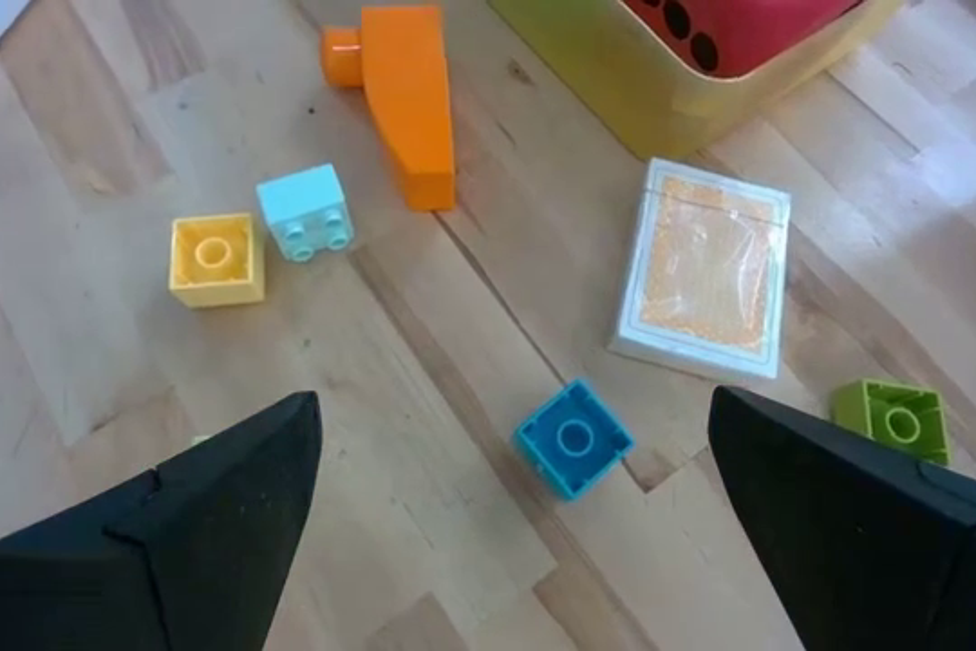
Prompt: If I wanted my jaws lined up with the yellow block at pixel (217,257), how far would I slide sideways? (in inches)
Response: Left 4.5 inches

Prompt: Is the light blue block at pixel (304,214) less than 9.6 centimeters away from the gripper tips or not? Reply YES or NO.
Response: NO

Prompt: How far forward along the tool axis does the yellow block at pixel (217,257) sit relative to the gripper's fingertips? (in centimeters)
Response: Around 13.7 centimeters

